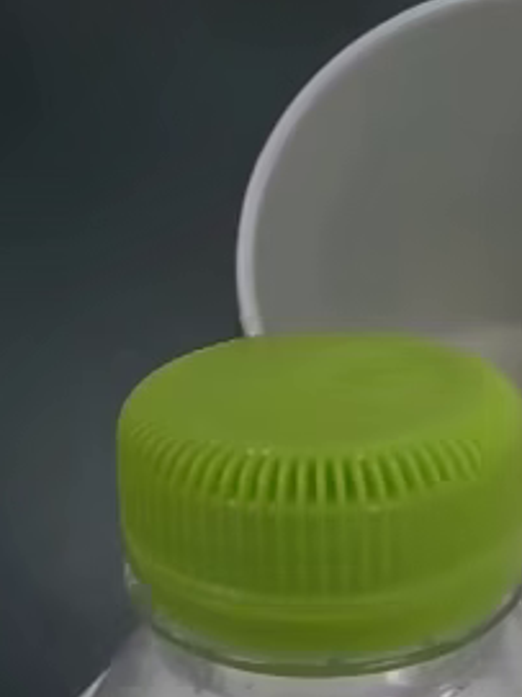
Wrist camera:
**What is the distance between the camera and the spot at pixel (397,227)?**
0.45 metres

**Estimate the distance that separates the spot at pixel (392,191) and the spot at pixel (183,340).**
0.95 metres

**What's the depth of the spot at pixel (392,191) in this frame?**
0.43 metres

